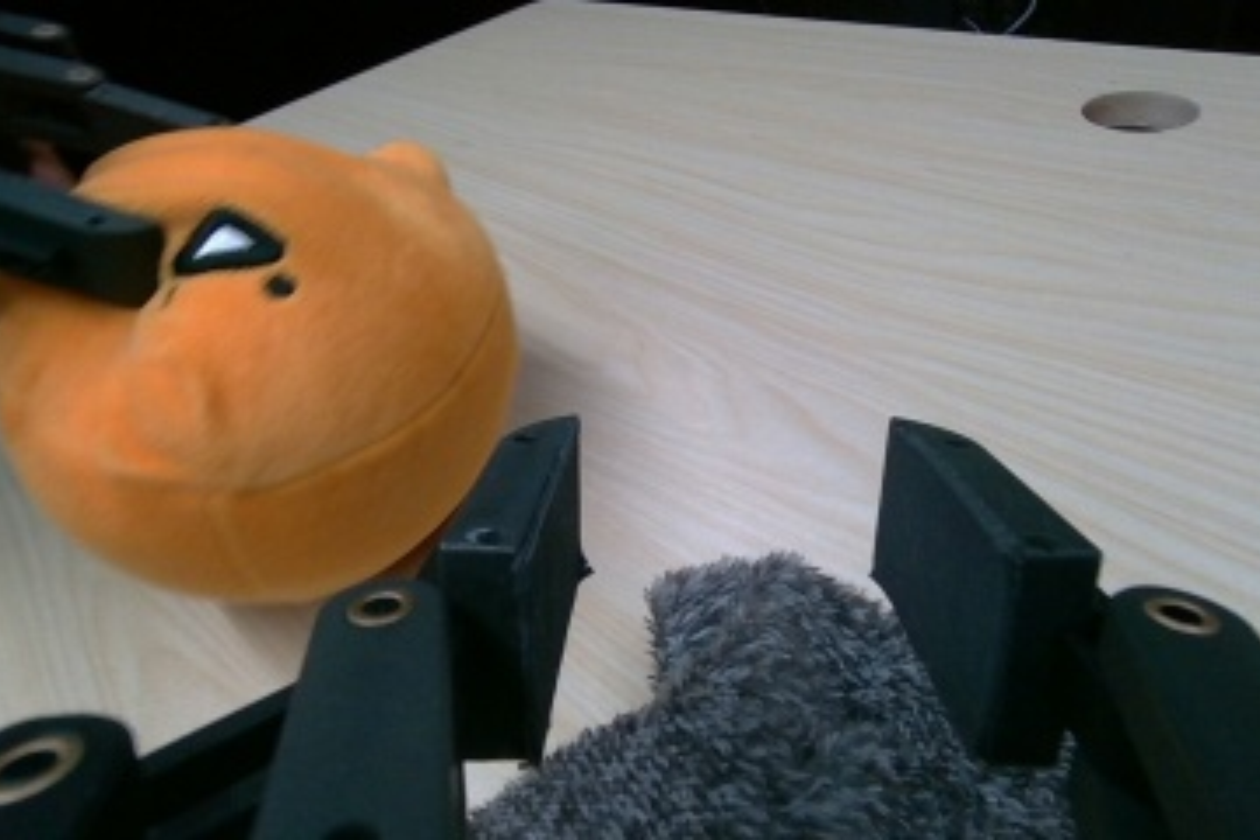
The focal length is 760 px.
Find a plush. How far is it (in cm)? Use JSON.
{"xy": [253, 425], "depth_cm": 15.7}
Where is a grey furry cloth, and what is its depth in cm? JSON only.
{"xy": [789, 743], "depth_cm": 12.7}
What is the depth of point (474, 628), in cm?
7.2
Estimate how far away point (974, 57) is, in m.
0.445
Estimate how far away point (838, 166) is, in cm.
37.1
